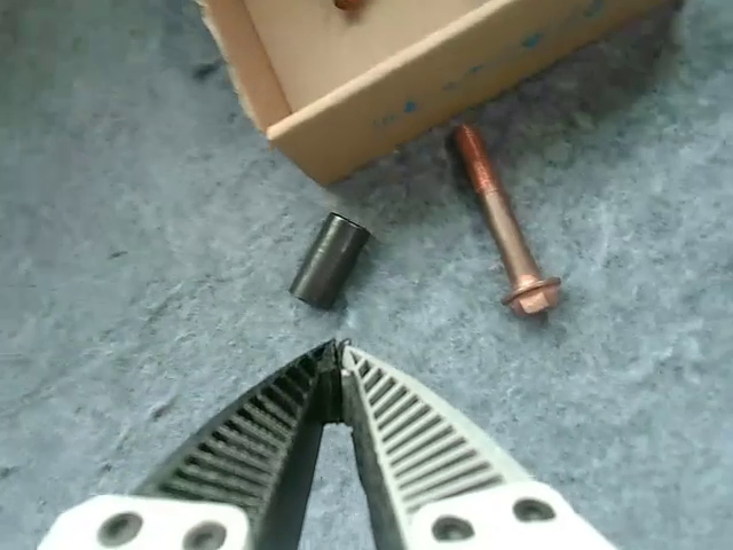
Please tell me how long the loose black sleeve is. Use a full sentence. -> Measured end to end, the loose black sleeve is approximately 1.3in.
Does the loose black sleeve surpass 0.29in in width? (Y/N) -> Y
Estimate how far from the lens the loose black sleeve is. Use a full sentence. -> Measured from the camera, the loose black sleeve is 7.5in away.
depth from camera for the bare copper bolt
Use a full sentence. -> The estimated depth of the bare copper bolt from the camera is 7.1in.
